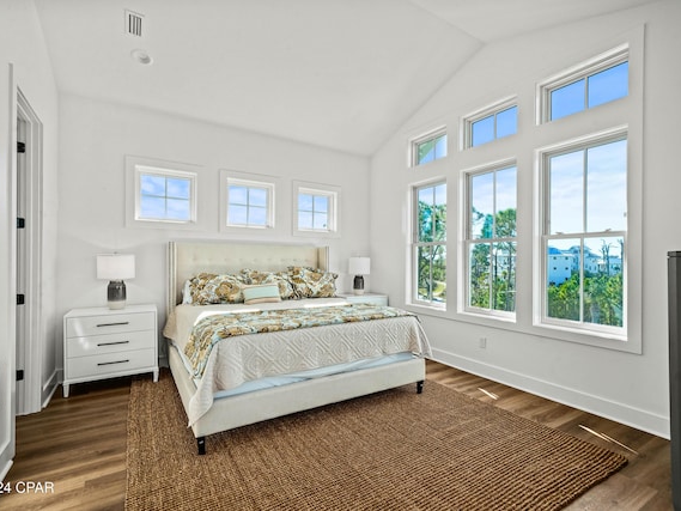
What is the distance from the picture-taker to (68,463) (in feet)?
6.96

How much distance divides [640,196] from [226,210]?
401cm

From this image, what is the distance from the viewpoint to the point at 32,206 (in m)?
2.84

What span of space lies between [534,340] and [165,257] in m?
3.86

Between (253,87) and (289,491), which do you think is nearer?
(289,491)

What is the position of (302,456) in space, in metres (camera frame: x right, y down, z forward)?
(-0.23, 1.20, 2.16)

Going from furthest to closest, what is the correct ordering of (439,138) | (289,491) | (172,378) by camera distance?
(439,138), (172,378), (289,491)

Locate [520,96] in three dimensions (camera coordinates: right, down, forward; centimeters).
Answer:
(170, -151, 335)

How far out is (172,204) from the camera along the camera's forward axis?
13.7 ft

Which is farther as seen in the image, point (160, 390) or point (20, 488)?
point (160, 390)

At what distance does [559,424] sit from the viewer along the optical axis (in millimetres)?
2577

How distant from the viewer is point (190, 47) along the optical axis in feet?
10.5

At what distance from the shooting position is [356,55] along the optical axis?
357 cm

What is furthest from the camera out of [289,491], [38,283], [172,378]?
[172,378]

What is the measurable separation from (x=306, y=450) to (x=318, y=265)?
2.95 metres

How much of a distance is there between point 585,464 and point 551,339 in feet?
3.96

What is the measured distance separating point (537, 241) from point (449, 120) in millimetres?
1736

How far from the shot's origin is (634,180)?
8.35 ft

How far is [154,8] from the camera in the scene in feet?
9.31

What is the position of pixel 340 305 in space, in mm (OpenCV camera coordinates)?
(4, 502, 3589)

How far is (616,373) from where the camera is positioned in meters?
2.63

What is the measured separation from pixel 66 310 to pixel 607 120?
5.06m

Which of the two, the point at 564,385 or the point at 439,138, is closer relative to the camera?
the point at 564,385
